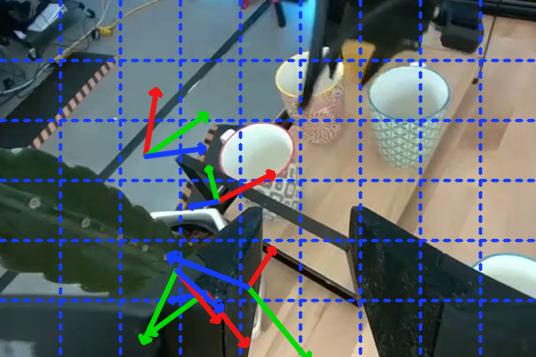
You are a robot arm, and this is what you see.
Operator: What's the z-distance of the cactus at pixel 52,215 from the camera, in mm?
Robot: 204 mm
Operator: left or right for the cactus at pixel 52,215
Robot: left
